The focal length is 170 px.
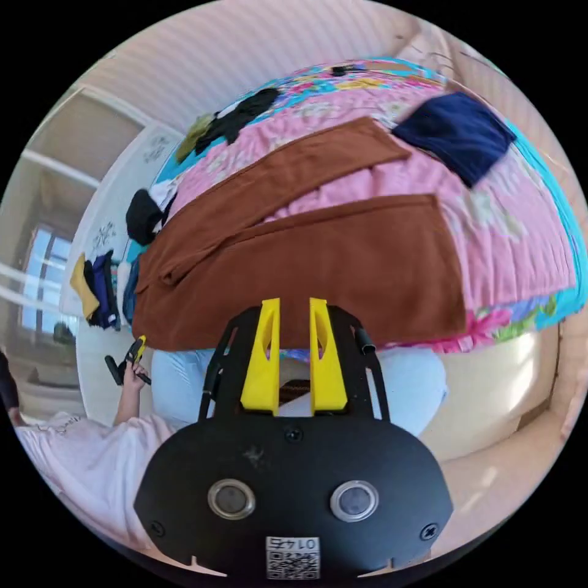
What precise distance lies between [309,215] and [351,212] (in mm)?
74

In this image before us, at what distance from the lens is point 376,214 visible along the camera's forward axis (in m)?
0.228

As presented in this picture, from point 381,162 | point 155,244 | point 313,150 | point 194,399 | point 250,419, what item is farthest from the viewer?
point 155,244

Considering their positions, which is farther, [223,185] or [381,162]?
[223,185]

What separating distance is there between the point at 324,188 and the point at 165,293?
54.0 centimetres

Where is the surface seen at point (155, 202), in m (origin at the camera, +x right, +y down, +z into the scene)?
(-0.623, -0.443, 0.561)

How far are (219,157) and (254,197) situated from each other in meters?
0.434

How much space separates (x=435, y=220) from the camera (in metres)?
0.188

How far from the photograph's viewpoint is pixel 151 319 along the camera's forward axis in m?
0.483

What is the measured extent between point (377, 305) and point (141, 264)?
3.070 feet

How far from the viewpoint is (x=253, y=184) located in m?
0.372

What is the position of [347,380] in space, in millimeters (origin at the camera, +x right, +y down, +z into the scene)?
(23, 34, 66)

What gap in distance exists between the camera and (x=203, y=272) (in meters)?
0.389

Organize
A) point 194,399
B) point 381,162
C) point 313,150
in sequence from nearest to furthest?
1. point 381,162
2. point 313,150
3. point 194,399

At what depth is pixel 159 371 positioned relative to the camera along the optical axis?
1.503 ft

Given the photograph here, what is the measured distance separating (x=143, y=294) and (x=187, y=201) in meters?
0.422

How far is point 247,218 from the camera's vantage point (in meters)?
0.350

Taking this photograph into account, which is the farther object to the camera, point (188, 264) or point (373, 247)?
point (188, 264)

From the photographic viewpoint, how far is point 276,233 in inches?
12.19

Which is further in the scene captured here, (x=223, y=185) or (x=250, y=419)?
(x=223, y=185)

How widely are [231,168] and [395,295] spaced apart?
2.029ft

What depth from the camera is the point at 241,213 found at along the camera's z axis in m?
0.366

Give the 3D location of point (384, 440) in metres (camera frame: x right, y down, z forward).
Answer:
(0.030, 0.045, 0.039)
